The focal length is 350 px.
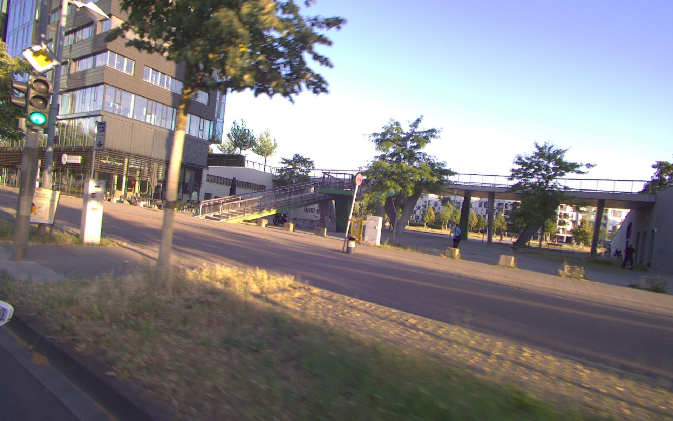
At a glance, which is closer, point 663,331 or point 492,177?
point 663,331

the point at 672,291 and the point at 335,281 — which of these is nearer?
the point at 335,281

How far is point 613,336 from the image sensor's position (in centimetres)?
650

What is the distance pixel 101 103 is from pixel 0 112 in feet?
121

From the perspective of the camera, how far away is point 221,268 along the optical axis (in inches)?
335

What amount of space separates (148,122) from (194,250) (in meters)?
33.6

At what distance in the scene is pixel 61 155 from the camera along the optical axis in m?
36.8

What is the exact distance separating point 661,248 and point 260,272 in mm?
33176

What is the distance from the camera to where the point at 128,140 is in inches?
1397

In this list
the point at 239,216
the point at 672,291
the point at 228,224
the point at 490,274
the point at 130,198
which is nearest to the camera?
the point at 490,274

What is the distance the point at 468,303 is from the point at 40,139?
30.2 feet

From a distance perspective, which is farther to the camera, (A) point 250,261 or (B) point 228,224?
(B) point 228,224

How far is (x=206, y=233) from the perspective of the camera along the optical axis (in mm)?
16258

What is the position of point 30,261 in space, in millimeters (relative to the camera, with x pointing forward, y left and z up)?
(6364, 5661, -735)

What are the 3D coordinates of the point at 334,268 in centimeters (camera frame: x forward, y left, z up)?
(1031, 10, -141)

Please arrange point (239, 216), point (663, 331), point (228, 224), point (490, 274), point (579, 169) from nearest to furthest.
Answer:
point (663, 331)
point (490, 274)
point (228, 224)
point (239, 216)
point (579, 169)

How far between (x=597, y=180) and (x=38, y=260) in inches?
1568

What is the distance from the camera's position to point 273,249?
42.9ft

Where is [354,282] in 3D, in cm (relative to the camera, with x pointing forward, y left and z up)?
(869, -42, -152)

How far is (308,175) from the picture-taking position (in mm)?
43947

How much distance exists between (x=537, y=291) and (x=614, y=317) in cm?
228

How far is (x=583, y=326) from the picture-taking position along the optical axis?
275 inches

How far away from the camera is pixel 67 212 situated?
18.9m
